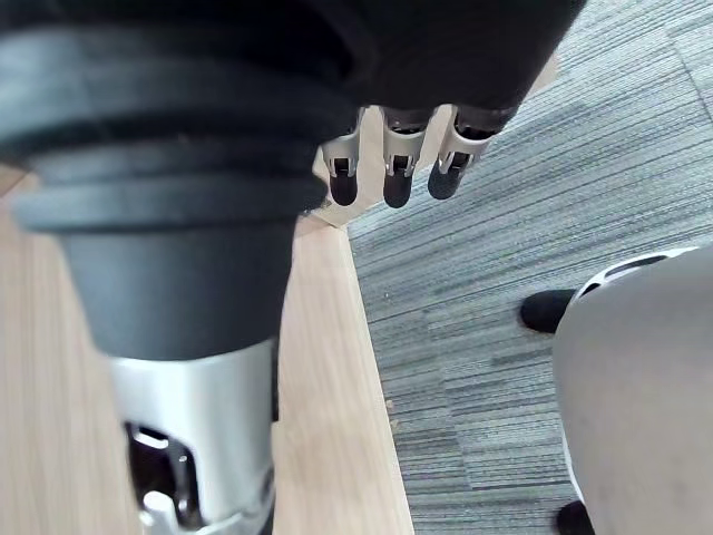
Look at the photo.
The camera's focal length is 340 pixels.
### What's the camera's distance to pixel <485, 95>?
7.2 centimetres.

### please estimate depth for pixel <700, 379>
12.2 centimetres.

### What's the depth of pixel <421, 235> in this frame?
63.6 centimetres.

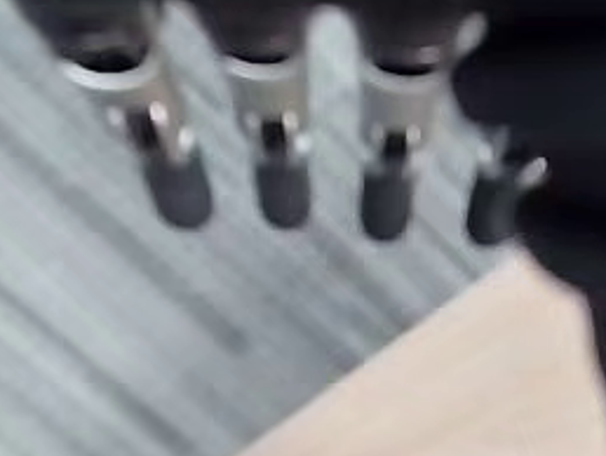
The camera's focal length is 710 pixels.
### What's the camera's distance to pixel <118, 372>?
64.0 centimetres.

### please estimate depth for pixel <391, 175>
15.2 centimetres.

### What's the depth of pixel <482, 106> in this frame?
5.9 centimetres.

